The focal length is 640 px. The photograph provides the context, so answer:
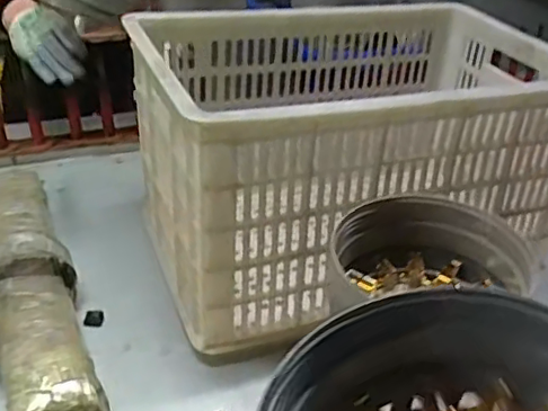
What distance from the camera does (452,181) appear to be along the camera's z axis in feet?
2.244

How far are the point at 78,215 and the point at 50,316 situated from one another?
26.7cm

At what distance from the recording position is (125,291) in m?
0.757

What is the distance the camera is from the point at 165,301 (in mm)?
738

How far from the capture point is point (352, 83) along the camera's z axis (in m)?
0.921

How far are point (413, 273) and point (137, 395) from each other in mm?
307

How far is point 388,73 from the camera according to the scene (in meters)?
0.931

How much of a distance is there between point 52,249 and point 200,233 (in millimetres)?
204

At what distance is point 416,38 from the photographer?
0.911m

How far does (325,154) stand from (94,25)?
51.8 centimetres

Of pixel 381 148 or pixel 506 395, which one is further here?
pixel 381 148

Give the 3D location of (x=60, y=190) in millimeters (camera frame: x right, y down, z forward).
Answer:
(-304, -21, 944)

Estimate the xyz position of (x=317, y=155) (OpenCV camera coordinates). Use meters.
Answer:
(0.041, -0.047, 0.610)

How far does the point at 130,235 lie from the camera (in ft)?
2.769

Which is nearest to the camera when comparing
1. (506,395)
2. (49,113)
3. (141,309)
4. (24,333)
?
(506,395)

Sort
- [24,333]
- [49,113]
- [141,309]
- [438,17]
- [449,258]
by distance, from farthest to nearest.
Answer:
[49,113]
[438,17]
[141,309]
[24,333]
[449,258]

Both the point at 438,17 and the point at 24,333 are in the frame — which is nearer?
the point at 24,333

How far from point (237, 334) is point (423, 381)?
38.3cm

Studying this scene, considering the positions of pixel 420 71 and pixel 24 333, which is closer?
pixel 24 333

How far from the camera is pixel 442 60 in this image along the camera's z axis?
3.086 feet

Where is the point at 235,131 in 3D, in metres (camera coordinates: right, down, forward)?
(-0.032, -0.062, 0.541)

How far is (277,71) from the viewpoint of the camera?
85.8cm

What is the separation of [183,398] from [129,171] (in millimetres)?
453
